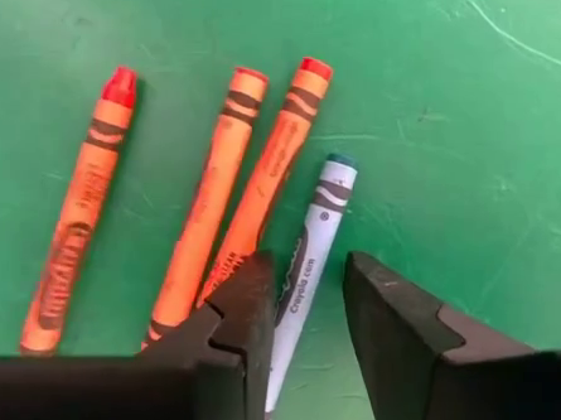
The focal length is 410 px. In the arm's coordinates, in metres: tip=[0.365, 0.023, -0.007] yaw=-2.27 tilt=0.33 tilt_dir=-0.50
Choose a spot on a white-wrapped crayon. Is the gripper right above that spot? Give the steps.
White-wrapped crayon: at (305, 262)
Going straight down, the gripper lands at: (319, 271)
Gap right in the image: about -0.003 m
Gap up in the image: about 0.004 m
Image right, in the arm's axes = (cos(yaw), sin(yaw)) = (cos(-2.27), sin(-2.27)) = (-0.644, -0.765)
Image up, in the arm's axes = (-sin(yaw), cos(yaw)) = (0.765, -0.644)
Move = gap right * image right + gap up * image up = -0.003 * (-0.644, -0.765) + 0.004 * (0.765, -0.644) = (0.005, 0.000) m
Target = tip + move = (0.365, 0.023) + (0.005, 0.000) = (0.370, 0.023) m
Length of the move = sqrt(0.005^2 + 0.000^2) = 0.005 m
Lined up (within 0.02 m)? 0.005 < 0.02, so yes
